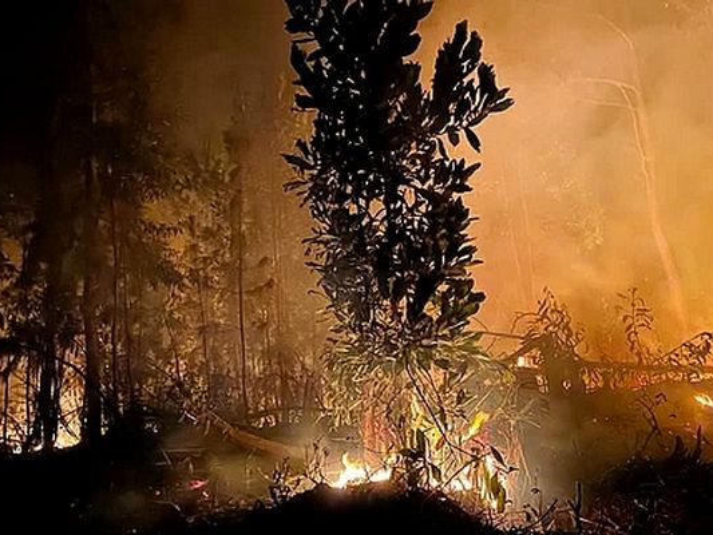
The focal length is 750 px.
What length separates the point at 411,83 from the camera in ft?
19.9

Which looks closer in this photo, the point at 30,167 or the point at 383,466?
the point at 383,466

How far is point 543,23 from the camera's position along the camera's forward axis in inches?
838

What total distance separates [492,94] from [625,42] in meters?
17.6

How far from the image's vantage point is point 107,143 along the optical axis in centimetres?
1566

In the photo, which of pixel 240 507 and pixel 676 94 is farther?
pixel 676 94

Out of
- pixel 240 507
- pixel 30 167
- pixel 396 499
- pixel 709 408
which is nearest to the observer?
pixel 396 499

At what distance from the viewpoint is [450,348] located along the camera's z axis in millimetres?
6115

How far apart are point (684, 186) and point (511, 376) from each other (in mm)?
17276

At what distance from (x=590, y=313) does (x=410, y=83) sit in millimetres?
15540

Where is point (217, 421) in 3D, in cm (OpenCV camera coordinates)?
(-172, 191, 922)

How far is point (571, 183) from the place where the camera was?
22.4m

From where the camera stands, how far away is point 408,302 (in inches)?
240

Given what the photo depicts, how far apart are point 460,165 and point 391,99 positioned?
0.78m

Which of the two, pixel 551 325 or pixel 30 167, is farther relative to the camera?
pixel 30 167

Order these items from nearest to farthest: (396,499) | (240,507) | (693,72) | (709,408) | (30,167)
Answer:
(396,499) → (240,507) → (709,408) → (30,167) → (693,72)

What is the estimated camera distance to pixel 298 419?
14.1 meters

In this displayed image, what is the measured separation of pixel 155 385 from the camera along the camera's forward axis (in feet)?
61.8

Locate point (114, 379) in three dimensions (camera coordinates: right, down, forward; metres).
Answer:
(-4.91, 2.26, 15.08)

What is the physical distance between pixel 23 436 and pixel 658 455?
9.10 meters

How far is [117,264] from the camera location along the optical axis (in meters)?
16.8

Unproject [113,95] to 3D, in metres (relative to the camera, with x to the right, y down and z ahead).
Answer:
(-5.15, -3.64, 15.73)

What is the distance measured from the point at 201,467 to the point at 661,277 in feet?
49.5
